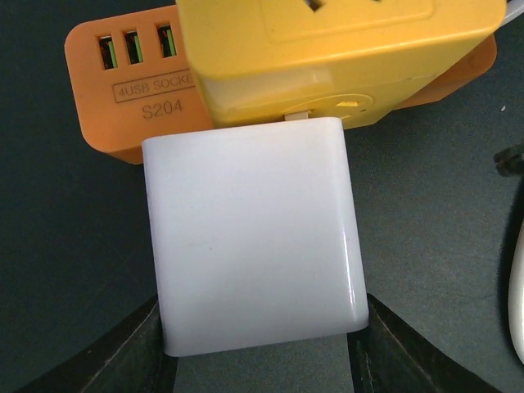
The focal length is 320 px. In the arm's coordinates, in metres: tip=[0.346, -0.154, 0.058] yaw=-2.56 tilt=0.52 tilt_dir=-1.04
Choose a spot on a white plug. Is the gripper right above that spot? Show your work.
White plug: at (254, 237)
Where the gripper would land: (264, 310)
Error right in the picture ~ -0.003 m
Error up in the picture ~ 0.022 m
Picture right, in the arm's axes = (cos(yaw), sin(yaw)) = (cos(-2.56), sin(-2.56)) = (-0.836, -0.549)
Picture up, in the arm's axes = (-sin(yaw), cos(yaw)) = (0.549, -0.836)
Move = error right * picture right + error up * picture up = -0.003 * (-0.836, -0.549) + 0.022 * (0.549, -0.836) = (0.015, -0.017) m
Goal = tip + move = (0.346, -0.154) + (0.015, -0.017) = (0.361, -0.171) m
Length of the move = sqrt(0.015**2 + (-0.017)**2) = 0.023 m
Lined up (within 0.02 m)? 0.023 >= 0.02, so no
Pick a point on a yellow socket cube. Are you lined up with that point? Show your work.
Yellow socket cube: at (327, 57)
Where the gripper would land: (264, 310)
Error right in the picture ~ 0.009 m
Error up in the picture ~ 0.054 m
Picture right, in the arm's axes = (cos(yaw), sin(yaw)) = (cos(-2.56), sin(-2.56)) = (-0.836, -0.549)
Picture up, in the arm's axes = (-sin(yaw), cos(yaw)) = (0.549, -0.836)
Move = error right * picture right + error up * picture up = 0.009 * (-0.836, -0.549) + 0.054 * (0.549, -0.836) = (0.022, -0.050) m
Goal = tip + move = (0.346, -0.154) + (0.022, -0.050) = (0.368, -0.204) m
Length of the move = sqrt(0.022**2 + (-0.050)**2) = 0.055 m
Lined up (within 0.02 m)? 0.055 >= 0.02, so no
